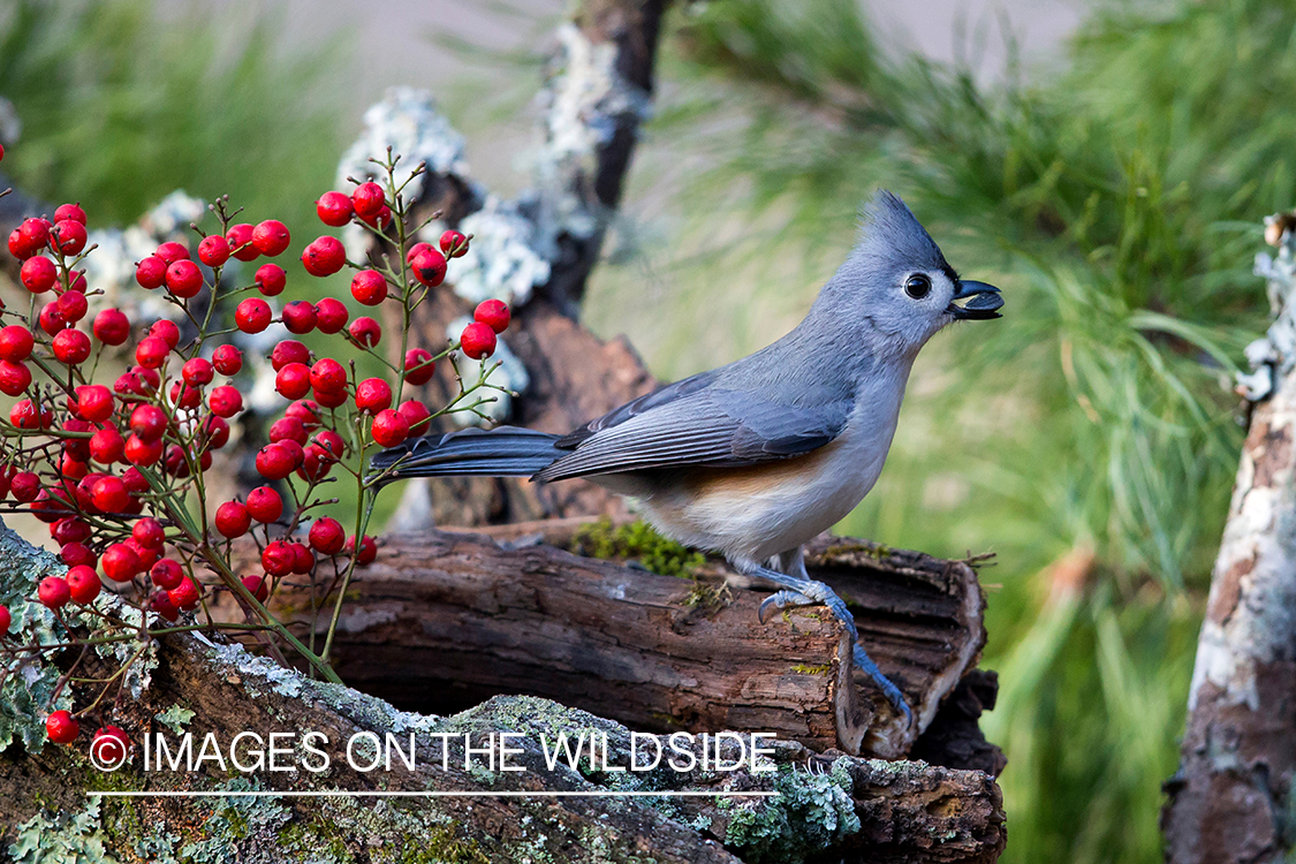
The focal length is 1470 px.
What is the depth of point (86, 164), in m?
0.447
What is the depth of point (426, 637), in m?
0.337
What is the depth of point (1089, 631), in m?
0.435
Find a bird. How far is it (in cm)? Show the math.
Position in the image: (758, 423)
Endpoints: (385, 479), (1002, 303)
Apparent span = √((1002 − 385)² + (479 − 303)²) = 642 px
Real span ≈ 14.5 cm
Distance from the camera = focal length × real span ÷ apparent span = 1470 × 14.5 ÷ 642 = 33.2 cm
